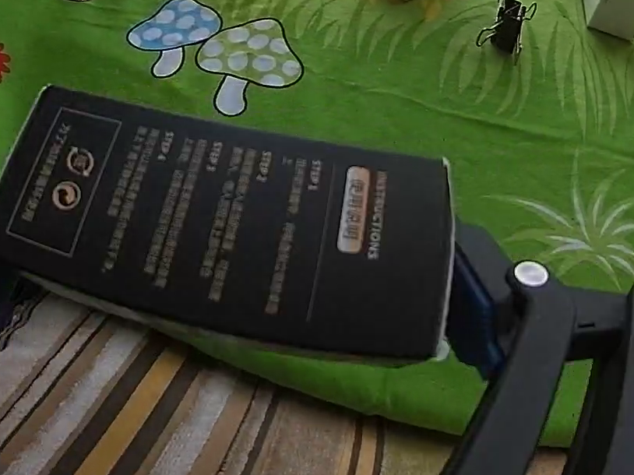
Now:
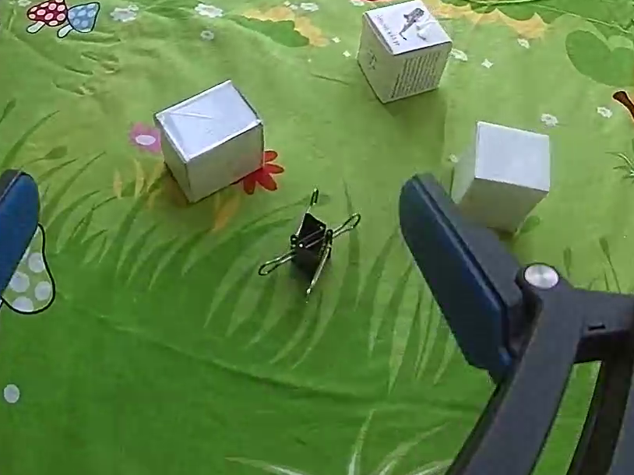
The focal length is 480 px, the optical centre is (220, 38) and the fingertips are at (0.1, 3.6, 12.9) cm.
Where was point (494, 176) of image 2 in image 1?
out of view
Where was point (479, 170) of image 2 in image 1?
out of view
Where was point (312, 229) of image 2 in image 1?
[512, 4]
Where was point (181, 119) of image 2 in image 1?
out of view
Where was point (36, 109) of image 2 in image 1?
out of view
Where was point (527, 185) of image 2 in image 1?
out of view
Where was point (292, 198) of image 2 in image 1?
[479, 1]
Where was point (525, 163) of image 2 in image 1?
out of view
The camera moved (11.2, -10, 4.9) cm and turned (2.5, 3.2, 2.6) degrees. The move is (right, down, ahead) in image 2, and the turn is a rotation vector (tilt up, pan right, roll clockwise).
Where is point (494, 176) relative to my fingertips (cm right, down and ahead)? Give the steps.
Same point in image 1: out of view, so can't triangulate
Depth by eye ≈ 18.2 cm
Right of the camera ≈ 12.2 cm
Down from the camera ≈ 6.1 cm
From the fingertips = (right, down, depth) - fingertips = (12.2, 6.1, 18.2) - (0.1, 3.6, 12.9) = (12.1, 2.5, 5.3) cm
Between the fingers? no
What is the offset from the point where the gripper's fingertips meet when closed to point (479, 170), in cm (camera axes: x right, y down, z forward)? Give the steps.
Same point in image 1: out of view, so can't triangulate
Depth by eye ≈ 18.6 cm
Right of the camera ≈ 11.6 cm
Down from the camera ≈ 5.9 cm
From the fingertips = (right, down, depth) - fingertips = (11.6, 5.9, 18.6) - (0.1, 3.6, 12.9) = (11.5, 2.3, 5.7) cm
Between the fingers? no
